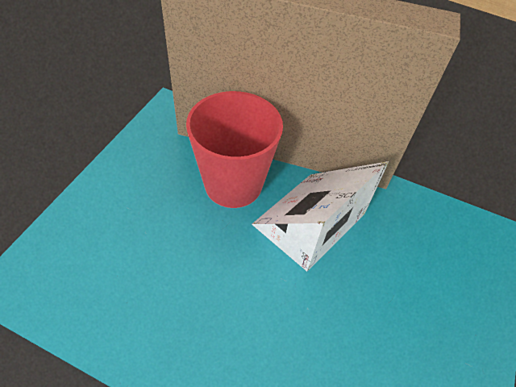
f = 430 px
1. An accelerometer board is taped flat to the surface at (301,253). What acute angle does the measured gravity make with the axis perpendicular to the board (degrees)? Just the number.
90
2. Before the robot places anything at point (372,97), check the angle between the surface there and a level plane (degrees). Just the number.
90
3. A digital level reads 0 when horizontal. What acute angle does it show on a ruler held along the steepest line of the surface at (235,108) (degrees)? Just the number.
81
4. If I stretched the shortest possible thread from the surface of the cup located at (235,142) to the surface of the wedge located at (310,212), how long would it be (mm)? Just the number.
17
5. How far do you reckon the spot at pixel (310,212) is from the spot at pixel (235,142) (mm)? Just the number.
117
